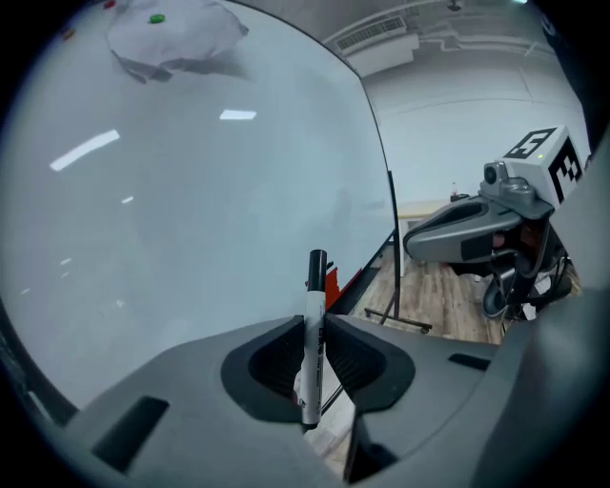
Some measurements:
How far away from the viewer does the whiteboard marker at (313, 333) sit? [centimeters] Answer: 10.5 centimeters
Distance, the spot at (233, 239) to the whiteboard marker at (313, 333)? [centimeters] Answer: 16.1 centimeters
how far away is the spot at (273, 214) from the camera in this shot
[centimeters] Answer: 23.4 centimeters
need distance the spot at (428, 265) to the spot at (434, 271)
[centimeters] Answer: 14.0 centimeters
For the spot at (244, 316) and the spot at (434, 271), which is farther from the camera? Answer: The spot at (434, 271)
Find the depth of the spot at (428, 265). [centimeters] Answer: 145.4 centimeters
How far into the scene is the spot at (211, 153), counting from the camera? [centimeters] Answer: 15.7 centimeters
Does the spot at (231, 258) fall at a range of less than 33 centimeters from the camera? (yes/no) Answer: Yes
